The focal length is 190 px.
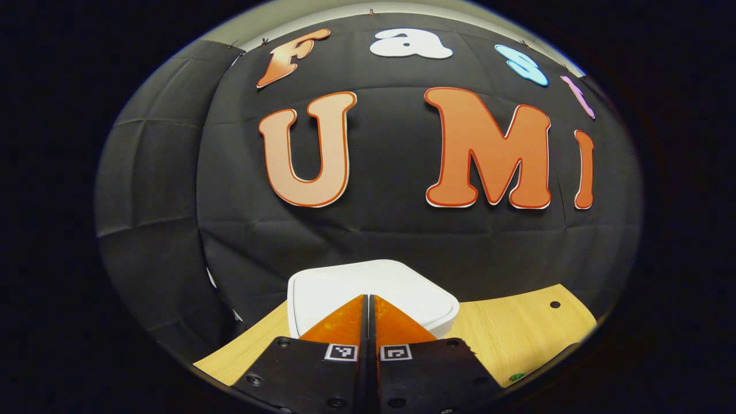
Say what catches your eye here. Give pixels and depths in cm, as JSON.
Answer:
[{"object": "white plastic desktop garbage bin", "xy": [374, 287], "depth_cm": 24.6}]

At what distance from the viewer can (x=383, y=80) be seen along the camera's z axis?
1.124 ft

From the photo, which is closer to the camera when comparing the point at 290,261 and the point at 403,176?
the point at 403,176

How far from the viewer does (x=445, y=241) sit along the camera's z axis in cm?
41.5

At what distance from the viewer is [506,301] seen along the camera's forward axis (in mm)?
429

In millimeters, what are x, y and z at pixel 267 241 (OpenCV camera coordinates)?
(-329, 123, 527)

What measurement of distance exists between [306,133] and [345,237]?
0.332 m

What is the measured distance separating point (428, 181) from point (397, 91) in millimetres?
259

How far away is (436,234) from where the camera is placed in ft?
1.358

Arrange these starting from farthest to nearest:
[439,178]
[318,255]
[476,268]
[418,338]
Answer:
[318,255] → [476,268] → [439,178] → [418,338]

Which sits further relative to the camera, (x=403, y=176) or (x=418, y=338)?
(x=403, y=176)

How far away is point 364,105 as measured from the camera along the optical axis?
1.202 feet

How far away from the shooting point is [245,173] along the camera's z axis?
19.18 inches

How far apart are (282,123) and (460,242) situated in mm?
606

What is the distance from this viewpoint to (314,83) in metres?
0.384

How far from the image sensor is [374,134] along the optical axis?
14.92 inches

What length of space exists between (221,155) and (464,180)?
2.465ft

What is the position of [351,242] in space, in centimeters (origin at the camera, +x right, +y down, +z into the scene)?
(-4.3, 10.2, 47.4)
